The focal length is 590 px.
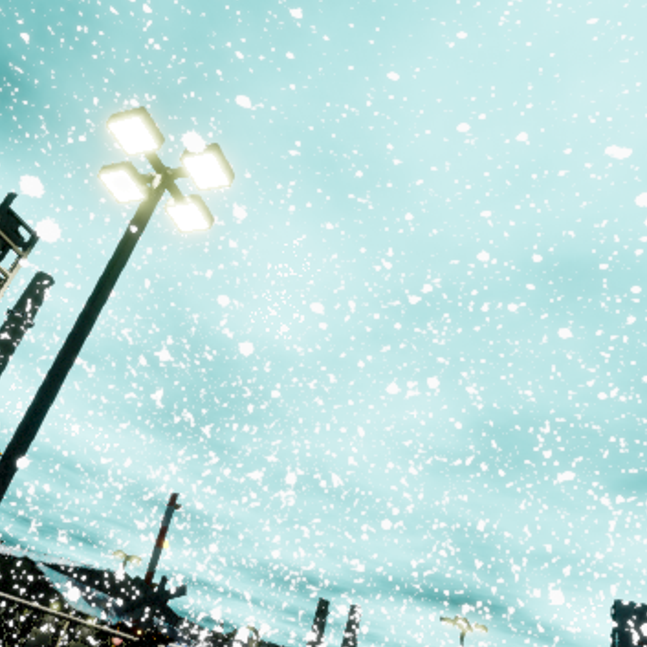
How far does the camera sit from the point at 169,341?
46.1 ft

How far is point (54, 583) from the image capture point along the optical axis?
1732 inches

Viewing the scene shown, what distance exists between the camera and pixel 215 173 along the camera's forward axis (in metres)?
9.40

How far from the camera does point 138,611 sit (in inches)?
605

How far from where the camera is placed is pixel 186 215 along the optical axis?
10.4 metres

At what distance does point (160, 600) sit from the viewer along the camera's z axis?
15210 mm

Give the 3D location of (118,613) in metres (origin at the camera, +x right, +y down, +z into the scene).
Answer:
(-18.64, 25.71, 50.22)

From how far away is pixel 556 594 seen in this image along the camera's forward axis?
7.74 metres

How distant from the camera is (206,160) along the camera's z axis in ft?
30.2

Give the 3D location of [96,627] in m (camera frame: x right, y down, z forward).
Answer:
(-1.75, 2.30, 4.26)

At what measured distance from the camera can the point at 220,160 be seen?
9243 mm

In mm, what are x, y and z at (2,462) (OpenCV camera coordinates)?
(-3946, 1685, 6742)
